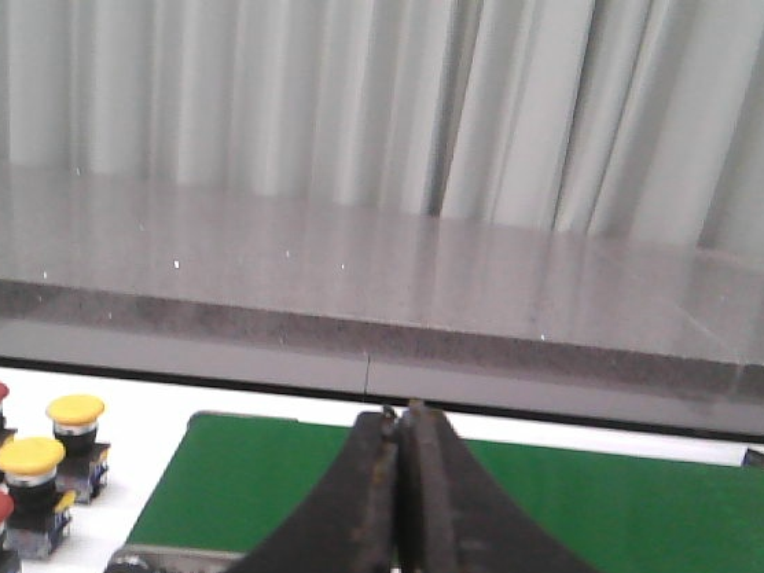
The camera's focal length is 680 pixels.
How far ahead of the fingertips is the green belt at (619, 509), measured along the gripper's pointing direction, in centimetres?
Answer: 27.9 cm from the fingertips.
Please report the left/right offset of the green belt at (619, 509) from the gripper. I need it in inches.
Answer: Maybe 5.9 in to the right.
